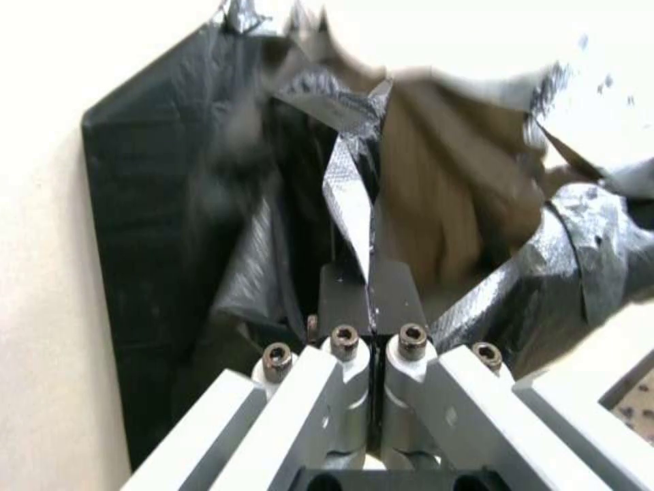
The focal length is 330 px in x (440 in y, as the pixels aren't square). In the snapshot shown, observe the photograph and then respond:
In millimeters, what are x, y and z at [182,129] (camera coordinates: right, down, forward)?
(-123, -77, 284)

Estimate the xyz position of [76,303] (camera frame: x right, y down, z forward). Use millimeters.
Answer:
(-220, 36, 290)

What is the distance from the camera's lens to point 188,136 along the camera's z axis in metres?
0.287

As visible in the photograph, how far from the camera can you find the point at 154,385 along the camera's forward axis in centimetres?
29.9

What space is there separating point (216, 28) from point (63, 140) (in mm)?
144

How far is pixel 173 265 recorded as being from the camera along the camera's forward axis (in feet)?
0.957

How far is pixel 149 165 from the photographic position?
0.275 metres

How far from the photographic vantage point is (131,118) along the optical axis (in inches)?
10.51

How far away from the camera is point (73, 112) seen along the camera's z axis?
0.269 metres

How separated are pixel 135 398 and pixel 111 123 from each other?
179mm

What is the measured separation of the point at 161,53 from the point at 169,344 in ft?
0.639

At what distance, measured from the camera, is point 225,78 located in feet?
0.985

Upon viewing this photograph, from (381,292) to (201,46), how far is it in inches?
9.98

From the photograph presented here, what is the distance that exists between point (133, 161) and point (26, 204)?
0.086 metres

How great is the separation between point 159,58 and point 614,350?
4.305 ft

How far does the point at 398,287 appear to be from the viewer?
13.0 cm

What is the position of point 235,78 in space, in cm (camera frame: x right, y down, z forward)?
(-8.4, -11.8, 30.5)

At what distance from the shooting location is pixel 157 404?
11.91 inches
